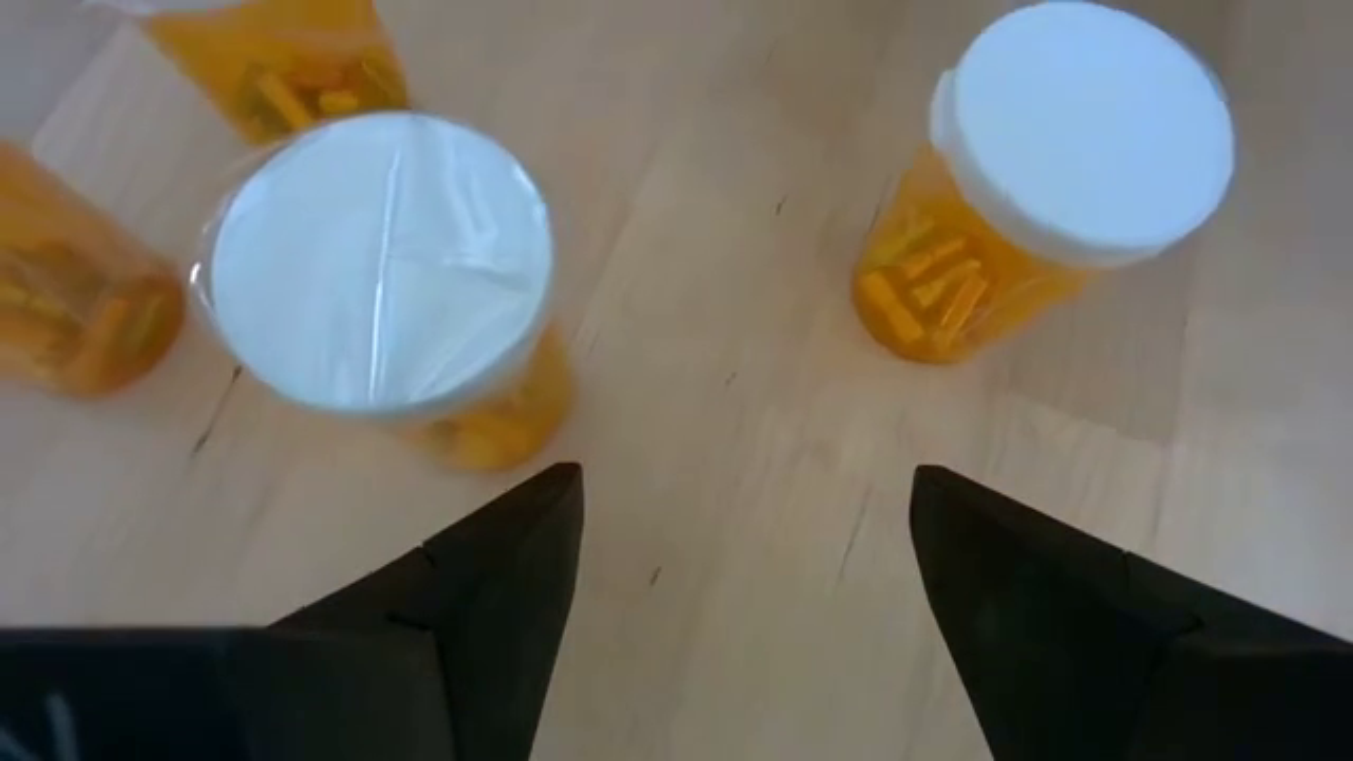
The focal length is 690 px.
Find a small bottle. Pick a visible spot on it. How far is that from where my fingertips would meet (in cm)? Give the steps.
Where the fingertips would meet: pixel (745, 506), depth ≈ 11.0 cm
Small bottle: pixel (1068, 172), depth ≈ 10.3 cm
Forward = object depth - fingertip depth = 10.3 - 11.0 = -0.7 cm
Right of the fingertips ≈ 4.9 cm
Down from the fingertips ≈ -5.2 cm
Straight-line distance = sqrt(forward^2 + right^2 + down^2) = sqrt((-0.7)^2 + 4.9^2 + (-5.2)^2) = 7.2 cm
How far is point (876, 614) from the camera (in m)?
0.150
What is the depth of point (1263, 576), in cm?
15.9
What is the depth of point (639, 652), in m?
0.144
